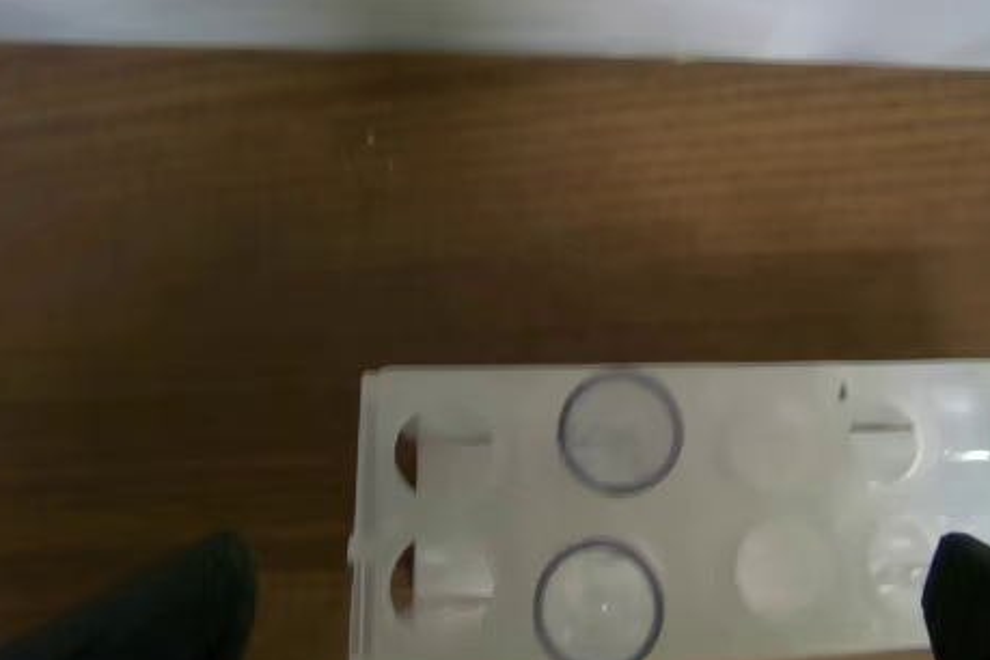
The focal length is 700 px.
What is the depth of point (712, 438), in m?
0.137
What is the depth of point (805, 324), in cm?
24.2
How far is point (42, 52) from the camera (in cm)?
24.4
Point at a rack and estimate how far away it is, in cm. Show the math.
Pixel: (730, 510)
Endpoints: (804, 365), (824, 654)
Apparent span = √((824 − 804)² + (654 − 365)²) = 290 px
Real span ≈ 5.5 cm
Distance = focal length × real span / apparent span = 700 × 5.5 / 290 = 13.3 cm
